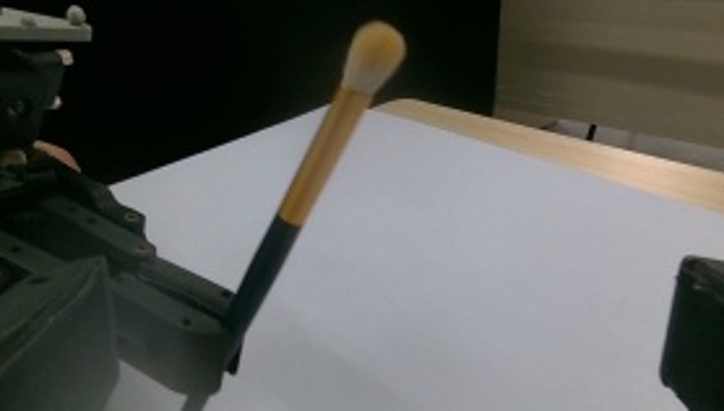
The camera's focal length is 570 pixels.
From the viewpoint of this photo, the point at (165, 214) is 46.3 cm away.
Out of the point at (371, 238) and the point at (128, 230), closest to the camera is the point at (128, 230).
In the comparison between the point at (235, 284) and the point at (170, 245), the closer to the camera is the point at (235, 284).
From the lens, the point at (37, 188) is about 18.8 cm away.
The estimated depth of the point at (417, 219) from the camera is 41.1 cm.
